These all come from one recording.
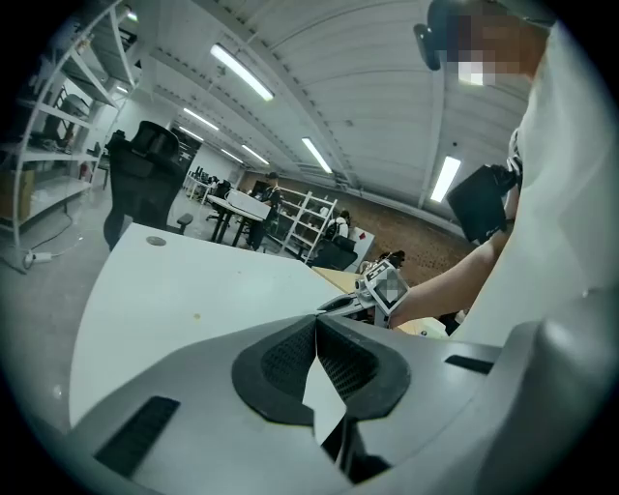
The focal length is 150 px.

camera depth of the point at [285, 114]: 2.31m
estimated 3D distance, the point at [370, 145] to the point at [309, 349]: 3.11m
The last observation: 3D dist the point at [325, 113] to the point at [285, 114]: 0.91m
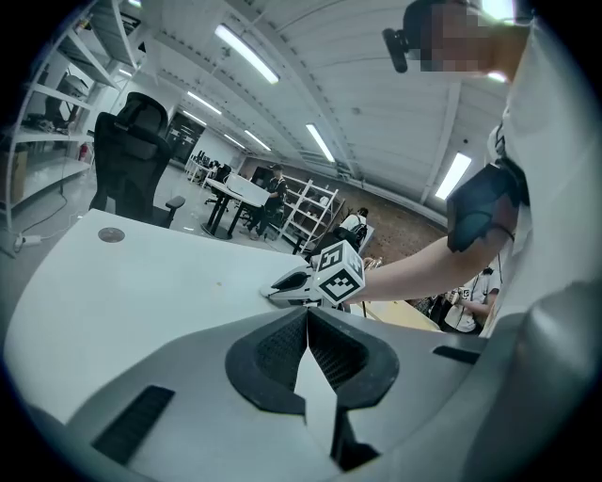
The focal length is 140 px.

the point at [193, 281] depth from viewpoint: 0.22m
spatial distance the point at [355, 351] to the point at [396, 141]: 2.95m
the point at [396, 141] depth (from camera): 1.88m
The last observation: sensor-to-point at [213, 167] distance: 4.33m
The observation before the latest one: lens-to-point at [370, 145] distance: 2.27m
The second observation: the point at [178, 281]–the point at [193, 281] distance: 0.03m
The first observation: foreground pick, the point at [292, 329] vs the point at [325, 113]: The point at [292, 329]
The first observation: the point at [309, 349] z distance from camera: 0.09m
